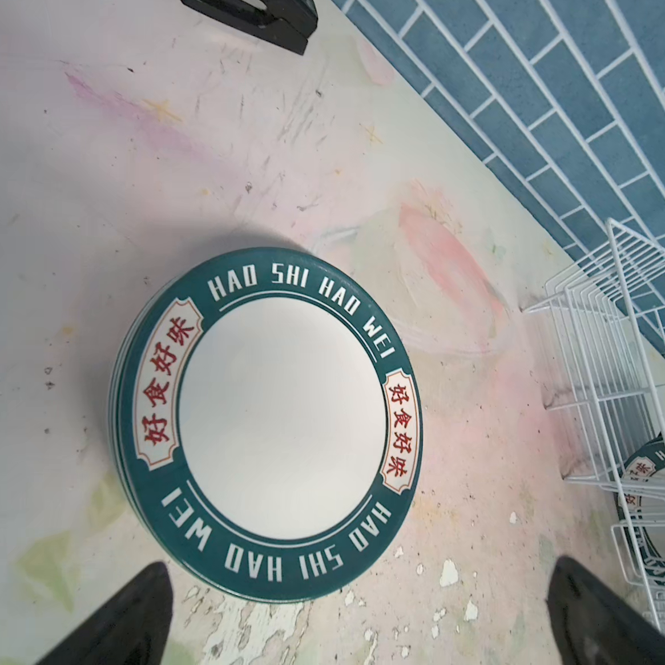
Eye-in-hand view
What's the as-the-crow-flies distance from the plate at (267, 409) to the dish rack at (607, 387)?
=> Roughly 54.1 centimeters.
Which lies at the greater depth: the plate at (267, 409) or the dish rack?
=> The dish rack.
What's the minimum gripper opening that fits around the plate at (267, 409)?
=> Roughly 18.1 centimeters.
